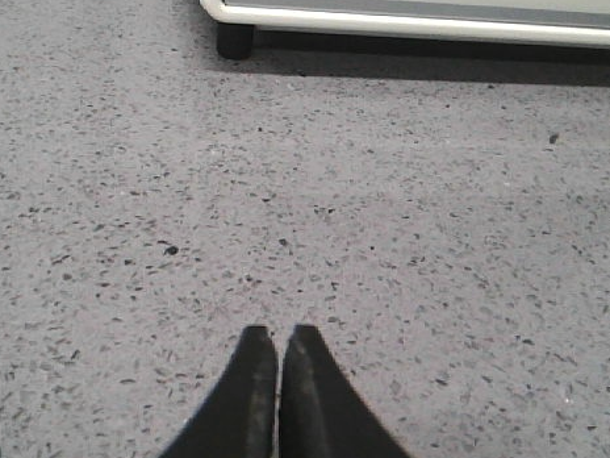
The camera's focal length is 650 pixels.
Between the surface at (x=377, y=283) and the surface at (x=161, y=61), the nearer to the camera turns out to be the surface at (x=377, y=283).
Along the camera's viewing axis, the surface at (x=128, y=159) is 23.4 cm out.
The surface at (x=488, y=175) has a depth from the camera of 25.2 cm.
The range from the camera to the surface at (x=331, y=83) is 29.8 cm.
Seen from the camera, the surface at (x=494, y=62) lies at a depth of 33.8 cm.
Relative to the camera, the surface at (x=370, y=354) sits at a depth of 17.9 cm.
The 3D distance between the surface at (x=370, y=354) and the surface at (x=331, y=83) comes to 15.6 cm.
